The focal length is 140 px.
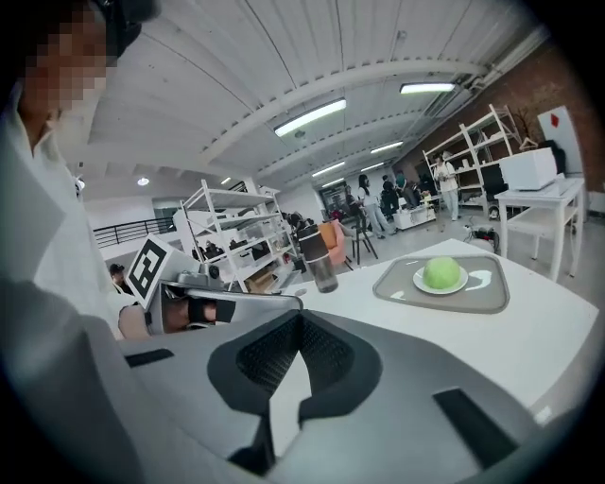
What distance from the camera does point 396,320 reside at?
263mm

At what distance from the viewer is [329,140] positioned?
10.318 ft

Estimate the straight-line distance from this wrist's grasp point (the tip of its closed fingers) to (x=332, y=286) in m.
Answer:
0.43

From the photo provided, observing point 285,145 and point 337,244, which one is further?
point 285,145

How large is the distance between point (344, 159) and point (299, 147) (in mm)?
2222

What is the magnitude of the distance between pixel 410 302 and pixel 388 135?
5.40 metres

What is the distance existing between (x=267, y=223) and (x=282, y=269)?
1.10 metres

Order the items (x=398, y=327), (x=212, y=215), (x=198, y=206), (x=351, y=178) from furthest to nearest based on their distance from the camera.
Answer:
(x=351, y=178)
(x=198, y=206)
(x=212, y=215)
(x=398, y=327)

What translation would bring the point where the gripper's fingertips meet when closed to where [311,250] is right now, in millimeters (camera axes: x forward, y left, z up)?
(378, -44, 12)

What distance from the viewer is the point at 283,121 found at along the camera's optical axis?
6.870ft

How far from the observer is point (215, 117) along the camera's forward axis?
1441mm

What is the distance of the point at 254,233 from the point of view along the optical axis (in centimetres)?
243.6

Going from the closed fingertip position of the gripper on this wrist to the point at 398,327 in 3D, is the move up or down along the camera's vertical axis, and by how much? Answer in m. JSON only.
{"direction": "down", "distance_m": 0.141}

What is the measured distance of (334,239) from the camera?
7.930 feet

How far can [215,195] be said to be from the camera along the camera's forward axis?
1.71 metres

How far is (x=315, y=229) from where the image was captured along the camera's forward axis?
482mm

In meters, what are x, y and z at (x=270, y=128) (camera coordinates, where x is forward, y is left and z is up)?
(2.167, 0.537, 1.979)

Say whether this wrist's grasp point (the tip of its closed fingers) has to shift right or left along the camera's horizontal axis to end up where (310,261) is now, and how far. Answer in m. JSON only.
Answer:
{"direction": "right", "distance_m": 0.041}

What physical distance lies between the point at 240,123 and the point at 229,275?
7.364 ft

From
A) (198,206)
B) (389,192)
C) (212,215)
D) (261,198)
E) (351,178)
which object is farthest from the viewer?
(351,178)

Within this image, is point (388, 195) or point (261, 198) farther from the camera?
point (388, 195)

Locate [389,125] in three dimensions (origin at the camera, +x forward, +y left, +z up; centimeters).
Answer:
(272.0, -227.7, 288.3)

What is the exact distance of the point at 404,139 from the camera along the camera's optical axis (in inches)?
146.75

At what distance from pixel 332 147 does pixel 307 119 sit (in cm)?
224.8

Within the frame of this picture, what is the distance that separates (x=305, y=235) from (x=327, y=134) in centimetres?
357.2

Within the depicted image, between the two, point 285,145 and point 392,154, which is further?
point 392,154

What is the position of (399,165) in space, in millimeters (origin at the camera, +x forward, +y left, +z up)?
(5001, -4211, 3084)
